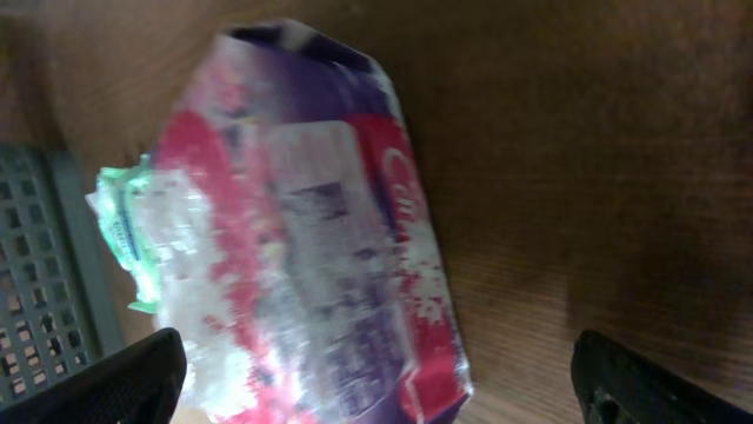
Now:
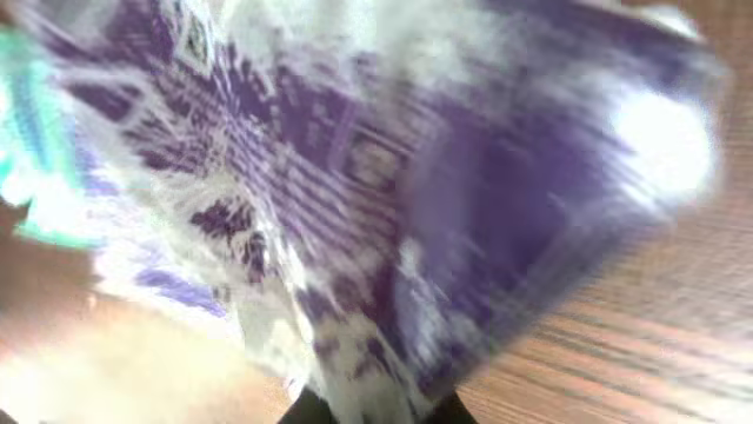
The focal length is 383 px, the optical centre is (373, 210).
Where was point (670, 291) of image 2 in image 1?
[520, 378]
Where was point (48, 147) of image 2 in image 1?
[133, 232]
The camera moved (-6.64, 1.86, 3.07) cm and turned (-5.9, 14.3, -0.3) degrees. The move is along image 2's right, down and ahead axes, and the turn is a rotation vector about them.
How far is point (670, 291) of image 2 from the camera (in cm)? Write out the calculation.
Match in image 1: (520, 378)
Lens distortion: small
Corrected for the turn = (520, 378) rotated by (5.9, -14.3, 0.3) degrees = (414, 325)
Parallax in x = 414 - 670 = -256 px
Pixels from centre = 414 - 373 = 41 px
Depth = (focal length * move right - pixels from centre * move ahead) / parallax = (383 * (-6.64) - 41 * 3.07) / (-256) = (-2543.12 - 125.87) / (-256) = -2668.99 / (-256) = 10.4 cm
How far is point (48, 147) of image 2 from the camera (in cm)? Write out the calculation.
Match in image 1: (133, 232)
Lens distortion: small
Corrected for the turn = (133, 232) rotated by (5.9, -14.3, 0.3) degrees = (-29, 191)
Parallax in x = -29 - 48 = -77 px
Pixels from centre = -29 - 373 = -402 px
Depth = (focal length * move right - pixels from centre * move ahead) / parallax = (383 * (-6.64) - (-402) * 3.07) / (-77) = (-2543.12 - (-1234.14)) / (-77) = -1308.98 / (-77) = 17.0 cm
